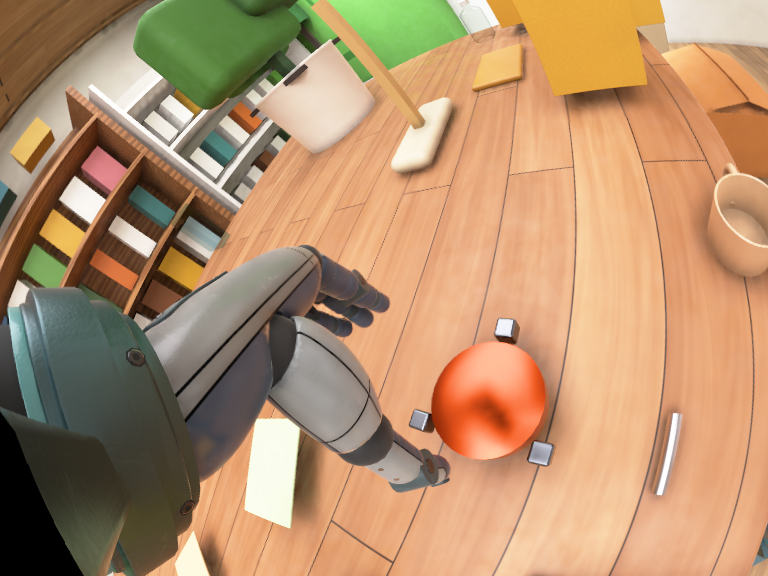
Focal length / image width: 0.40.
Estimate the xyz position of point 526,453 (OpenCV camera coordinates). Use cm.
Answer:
(13.9, 16.2, 24.5)

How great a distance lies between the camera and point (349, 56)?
7.201 ft

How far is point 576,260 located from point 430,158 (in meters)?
0.370

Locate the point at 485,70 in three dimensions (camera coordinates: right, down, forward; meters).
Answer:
(0.276, -0.591, 0.649)

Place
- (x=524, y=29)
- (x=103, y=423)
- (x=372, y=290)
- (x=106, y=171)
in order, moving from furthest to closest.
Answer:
(x=106, y=171)
(x=524, y=29)
(x=372, y=290)
(x=103, y=423)

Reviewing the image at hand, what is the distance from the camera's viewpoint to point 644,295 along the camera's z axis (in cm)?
23.8

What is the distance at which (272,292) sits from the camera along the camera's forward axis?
86 millimetres

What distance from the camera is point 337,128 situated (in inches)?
39.35

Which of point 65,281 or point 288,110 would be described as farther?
point 65,281

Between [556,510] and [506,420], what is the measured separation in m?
0.115

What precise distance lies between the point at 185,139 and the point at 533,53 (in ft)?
7.141

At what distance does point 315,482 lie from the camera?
369 mm

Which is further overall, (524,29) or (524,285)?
(524,29)

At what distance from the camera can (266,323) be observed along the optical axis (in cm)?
7.7

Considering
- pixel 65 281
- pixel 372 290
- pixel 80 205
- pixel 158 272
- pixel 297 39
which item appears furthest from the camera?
pixel 297 39

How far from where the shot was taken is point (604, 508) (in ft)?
0.555

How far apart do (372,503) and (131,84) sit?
326.5cm

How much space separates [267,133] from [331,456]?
2.871m

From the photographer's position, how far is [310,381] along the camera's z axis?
0.078 m

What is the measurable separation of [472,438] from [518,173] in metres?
0.396

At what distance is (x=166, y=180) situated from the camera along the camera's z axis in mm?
1594

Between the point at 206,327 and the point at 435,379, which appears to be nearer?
the point at 206,327

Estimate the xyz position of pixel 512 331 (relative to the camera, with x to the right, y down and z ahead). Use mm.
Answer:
(119, 40, 263)
